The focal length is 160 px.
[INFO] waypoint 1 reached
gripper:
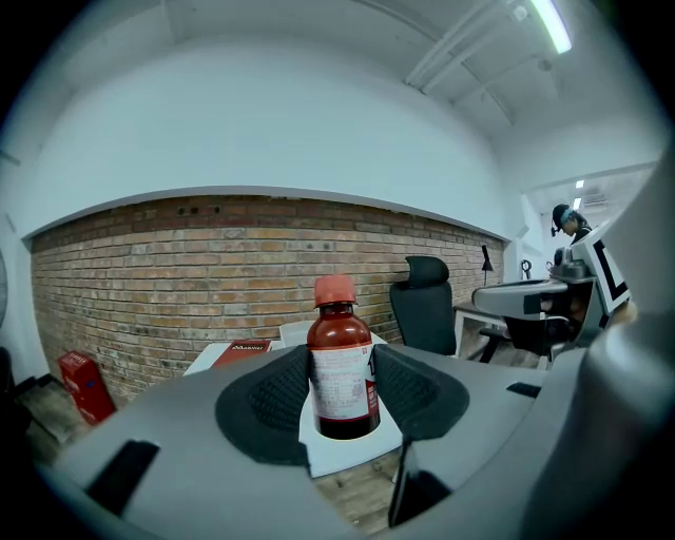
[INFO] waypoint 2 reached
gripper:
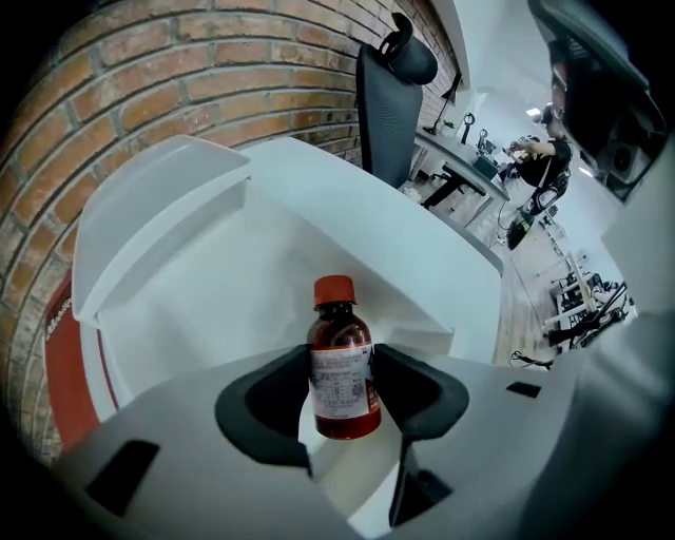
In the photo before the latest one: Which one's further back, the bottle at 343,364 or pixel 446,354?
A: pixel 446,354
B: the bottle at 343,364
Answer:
A
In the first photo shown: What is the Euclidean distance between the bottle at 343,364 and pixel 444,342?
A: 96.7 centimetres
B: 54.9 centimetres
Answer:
A
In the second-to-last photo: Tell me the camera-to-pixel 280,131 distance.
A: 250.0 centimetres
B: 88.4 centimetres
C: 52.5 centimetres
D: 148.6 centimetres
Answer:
C
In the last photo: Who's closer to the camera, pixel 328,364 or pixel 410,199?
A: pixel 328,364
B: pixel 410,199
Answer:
A
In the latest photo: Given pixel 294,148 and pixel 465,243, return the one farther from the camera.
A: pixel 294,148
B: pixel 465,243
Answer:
A
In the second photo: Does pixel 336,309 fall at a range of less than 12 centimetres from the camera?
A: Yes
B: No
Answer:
A
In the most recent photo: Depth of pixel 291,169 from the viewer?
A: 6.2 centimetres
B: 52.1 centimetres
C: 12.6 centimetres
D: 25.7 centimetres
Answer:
D
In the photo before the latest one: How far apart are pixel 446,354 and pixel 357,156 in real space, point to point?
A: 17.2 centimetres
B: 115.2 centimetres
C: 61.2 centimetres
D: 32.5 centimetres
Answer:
B
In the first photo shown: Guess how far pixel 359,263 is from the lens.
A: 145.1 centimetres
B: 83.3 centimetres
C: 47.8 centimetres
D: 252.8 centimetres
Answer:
B
